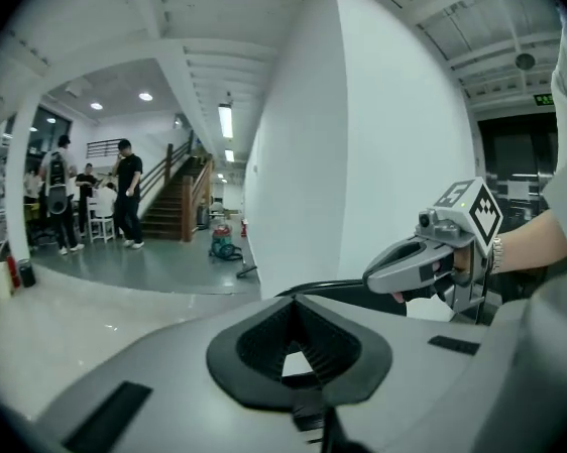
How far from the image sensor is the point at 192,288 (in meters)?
1.331

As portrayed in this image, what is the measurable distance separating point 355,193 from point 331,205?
0.209 feet

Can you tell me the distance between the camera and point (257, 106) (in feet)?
7.446

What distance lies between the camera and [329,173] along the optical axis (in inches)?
14.03

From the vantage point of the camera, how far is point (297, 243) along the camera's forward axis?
1.810ft

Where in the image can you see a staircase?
(179, 202)

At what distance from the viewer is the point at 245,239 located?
3251 mm

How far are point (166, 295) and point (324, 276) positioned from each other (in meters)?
1.505

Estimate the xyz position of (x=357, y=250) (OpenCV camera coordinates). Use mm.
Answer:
(172, 58, 332)

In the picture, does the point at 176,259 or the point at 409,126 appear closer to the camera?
the point at 409,126

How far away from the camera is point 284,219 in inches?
28.11

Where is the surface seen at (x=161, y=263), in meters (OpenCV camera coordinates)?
(-1.601, 0.499, 1.706)

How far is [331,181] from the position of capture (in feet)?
1.145

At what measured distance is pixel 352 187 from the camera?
306 mm

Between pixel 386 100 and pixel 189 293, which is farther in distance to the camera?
pixel 189 293

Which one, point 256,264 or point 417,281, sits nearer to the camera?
point 417,281

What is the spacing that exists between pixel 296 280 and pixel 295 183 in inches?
14.77

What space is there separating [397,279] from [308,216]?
0.350 metres
